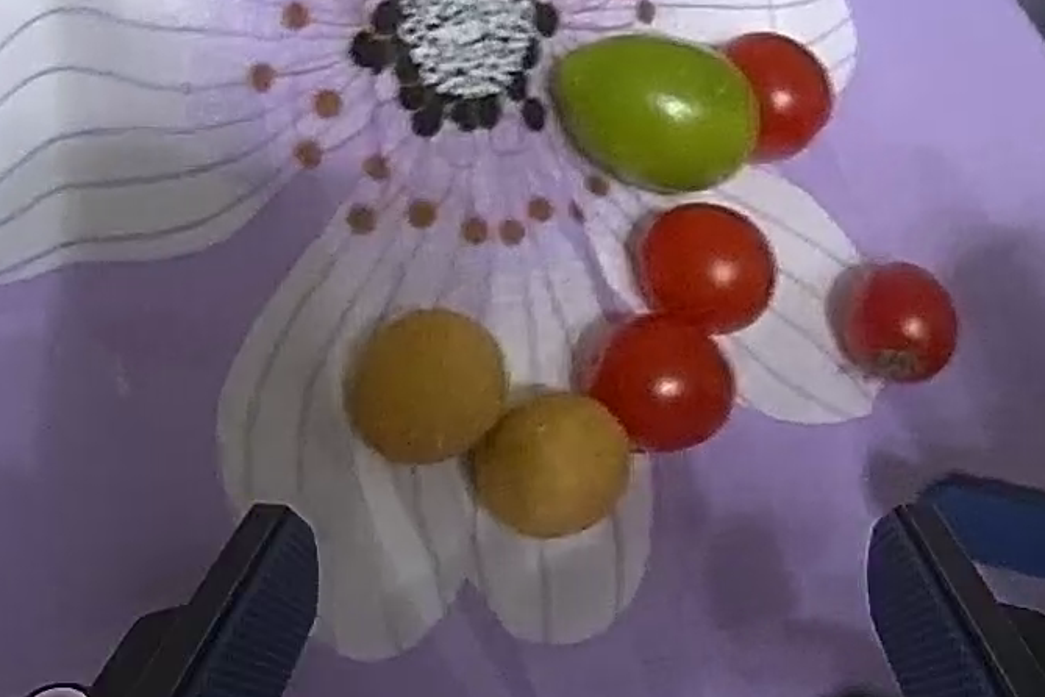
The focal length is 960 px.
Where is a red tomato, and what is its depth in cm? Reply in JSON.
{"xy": [664, 380], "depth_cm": 17.4}
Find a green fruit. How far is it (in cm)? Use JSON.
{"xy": [664, 113], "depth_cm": 20.4}
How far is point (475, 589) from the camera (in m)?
0.16
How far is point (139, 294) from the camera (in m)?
0.14
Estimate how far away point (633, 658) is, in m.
0.16
